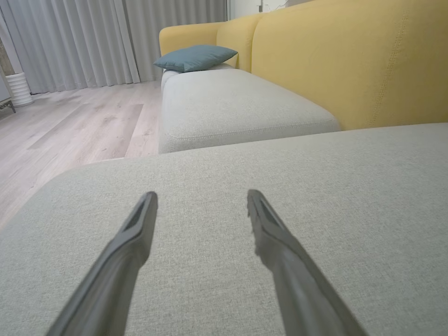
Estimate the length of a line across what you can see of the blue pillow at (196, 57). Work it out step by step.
Physical size ≈ 64.8 cm
Edge pixels: (154, 64), (237, 52)
Size in the image = √((237 − 154)² + (64 − 52)²) = 84 px
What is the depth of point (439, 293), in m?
0.192
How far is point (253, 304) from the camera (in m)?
0.202
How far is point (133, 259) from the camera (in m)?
0.076
